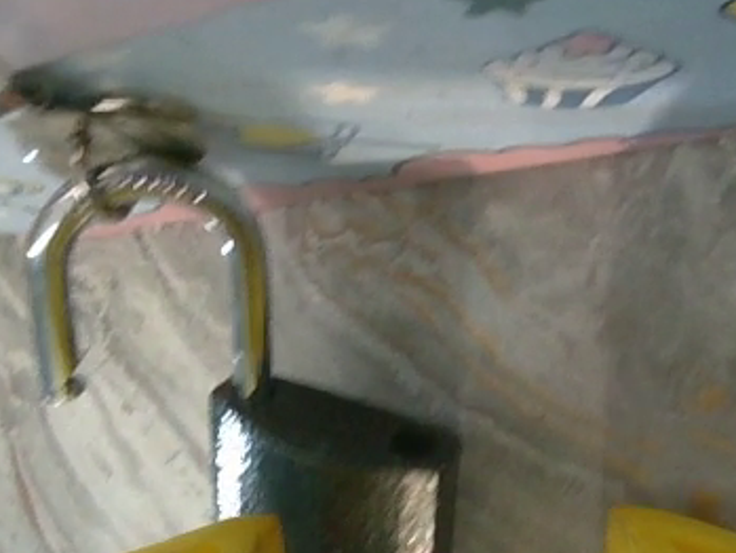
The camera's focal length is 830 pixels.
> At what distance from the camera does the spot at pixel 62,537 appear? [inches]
Depth: 6.3 inches.
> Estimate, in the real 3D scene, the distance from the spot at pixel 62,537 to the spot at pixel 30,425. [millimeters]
I'd say 23 millimeters.
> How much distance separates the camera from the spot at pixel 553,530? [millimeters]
About 101 millimeters from the camera.
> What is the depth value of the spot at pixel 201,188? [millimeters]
The spot at pixel 201,188 sits about 93 millimeters away.
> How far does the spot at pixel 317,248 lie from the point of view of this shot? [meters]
Roughly 0.128 meters from the viewpoint.
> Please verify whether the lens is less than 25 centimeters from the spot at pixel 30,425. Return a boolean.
True
